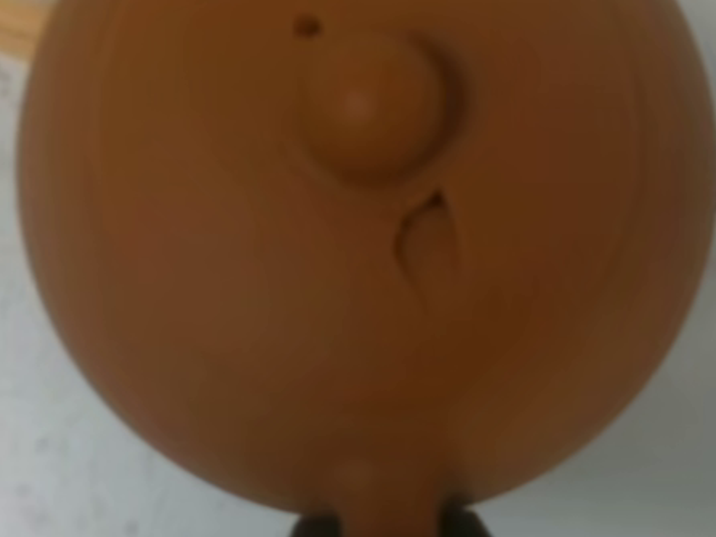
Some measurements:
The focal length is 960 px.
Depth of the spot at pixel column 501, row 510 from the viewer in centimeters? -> About 22.8cm.
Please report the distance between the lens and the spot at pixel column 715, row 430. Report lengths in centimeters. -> About 23.5cm.
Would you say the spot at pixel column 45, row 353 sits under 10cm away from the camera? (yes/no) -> No.
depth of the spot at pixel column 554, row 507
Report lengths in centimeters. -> About 22.9cm.
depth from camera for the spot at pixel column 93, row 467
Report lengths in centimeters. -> About 21.8cm.
